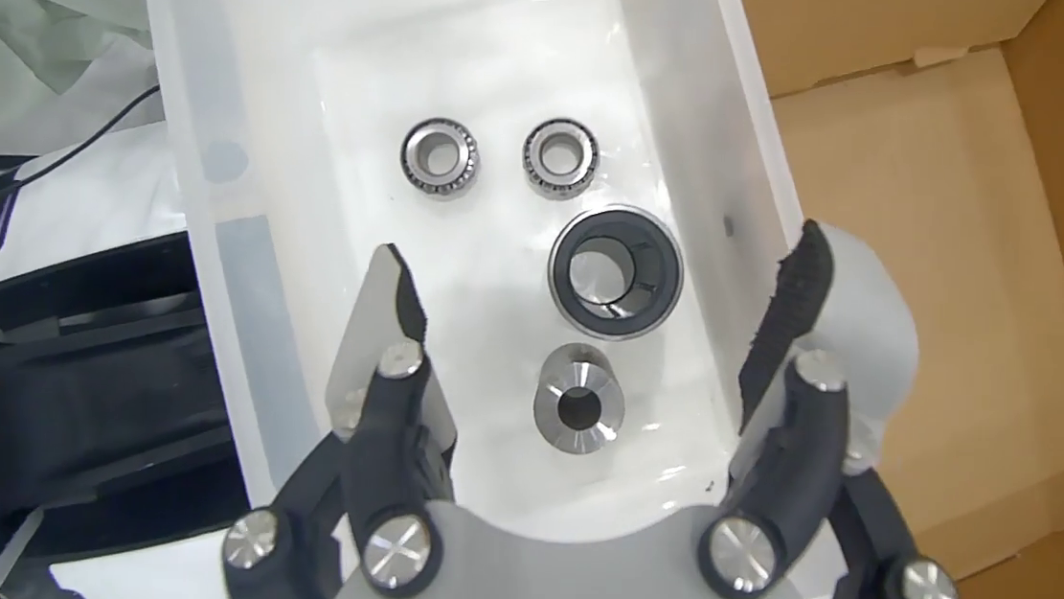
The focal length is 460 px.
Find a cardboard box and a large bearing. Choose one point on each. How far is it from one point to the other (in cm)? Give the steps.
Cardboard box: pixel (995, 100), depth ~ 25.2 cm
Large bearing: pixel (438, 149), depth ~ 23.6 cm
Gap across the image ~ 31.5 cm
Depth gap = 25.2 - 23.6 = 1.6 cm
Distance = sqrt(gap across the image**2 + depth gap**2) = sqrt(31.5**2 + 1.6**2) = 31.5 cm
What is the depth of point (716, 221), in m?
0.208
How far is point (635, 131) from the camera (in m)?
0.245
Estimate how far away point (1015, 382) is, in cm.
24.2
